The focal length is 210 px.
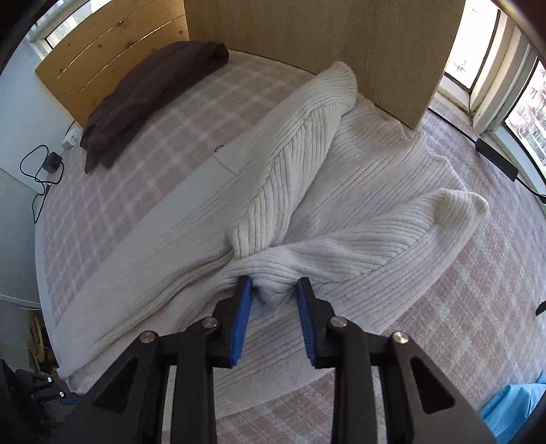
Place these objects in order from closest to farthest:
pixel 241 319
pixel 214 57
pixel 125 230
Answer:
pixel 241 319 < pixel 125 230 < pixel 214 57

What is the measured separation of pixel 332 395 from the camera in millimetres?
113

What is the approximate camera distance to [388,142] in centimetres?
16.7

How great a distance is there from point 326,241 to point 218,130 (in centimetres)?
17.6

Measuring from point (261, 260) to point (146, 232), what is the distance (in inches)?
5.19

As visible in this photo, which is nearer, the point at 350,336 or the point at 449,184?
the point at 350,336

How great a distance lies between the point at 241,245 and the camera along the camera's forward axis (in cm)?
12.6

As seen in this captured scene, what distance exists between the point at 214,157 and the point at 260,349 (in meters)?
0.17

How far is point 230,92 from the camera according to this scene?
23.8 cm

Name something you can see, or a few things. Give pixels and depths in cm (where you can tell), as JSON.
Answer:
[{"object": "wooden board", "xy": [324, 44]}, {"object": "sweater", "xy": [273, 191], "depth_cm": 13.5}]

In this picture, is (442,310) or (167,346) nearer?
(167,346)

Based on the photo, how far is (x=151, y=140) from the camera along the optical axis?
23.3 centimetres

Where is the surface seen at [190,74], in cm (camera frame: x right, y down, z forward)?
(-12.4, -23.3, 23.7)

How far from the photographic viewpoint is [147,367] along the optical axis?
5.0cm

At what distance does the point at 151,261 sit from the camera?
6.16 inches

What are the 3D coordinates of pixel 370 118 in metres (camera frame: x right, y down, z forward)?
(0.102, -0.115, 0.180)

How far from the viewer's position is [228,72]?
0.26 metres

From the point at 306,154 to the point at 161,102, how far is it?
243 millimetres
